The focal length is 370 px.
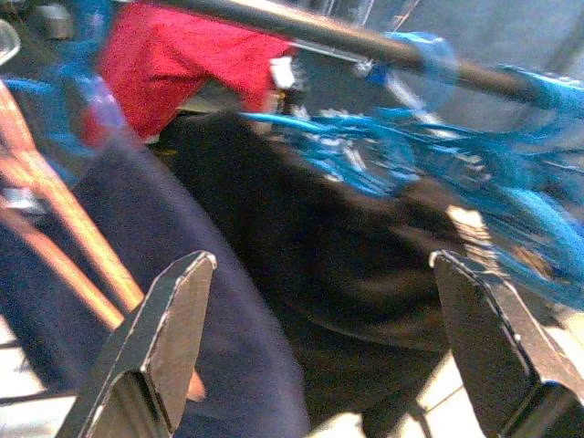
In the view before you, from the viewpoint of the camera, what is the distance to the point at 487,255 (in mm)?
235

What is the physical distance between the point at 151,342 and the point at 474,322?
0.070 metres

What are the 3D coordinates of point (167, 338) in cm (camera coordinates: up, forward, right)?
(-2.5, 7.6, -2.6)

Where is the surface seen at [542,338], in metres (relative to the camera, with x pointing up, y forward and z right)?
(-0.024, 0.072, 0.048)

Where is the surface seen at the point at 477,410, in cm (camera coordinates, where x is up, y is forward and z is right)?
(-4.3, 8.2, 4.1)

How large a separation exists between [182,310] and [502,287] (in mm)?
73

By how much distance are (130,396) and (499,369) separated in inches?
2.85

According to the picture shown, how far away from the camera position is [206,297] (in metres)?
0.104

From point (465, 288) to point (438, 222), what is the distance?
156mm

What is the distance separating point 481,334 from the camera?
0.269 ft

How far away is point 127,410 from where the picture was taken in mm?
67

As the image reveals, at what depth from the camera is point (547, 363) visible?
67 millimetres

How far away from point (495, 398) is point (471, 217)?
18.0 cm

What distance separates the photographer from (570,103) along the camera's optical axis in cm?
26.0

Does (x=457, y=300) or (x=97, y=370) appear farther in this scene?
(x=457, y=300)

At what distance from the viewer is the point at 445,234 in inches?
9.30

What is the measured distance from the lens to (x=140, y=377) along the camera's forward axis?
6.7 cm

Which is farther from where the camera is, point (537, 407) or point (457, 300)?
point (457, 300)

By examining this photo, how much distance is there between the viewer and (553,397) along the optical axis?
6.4cm
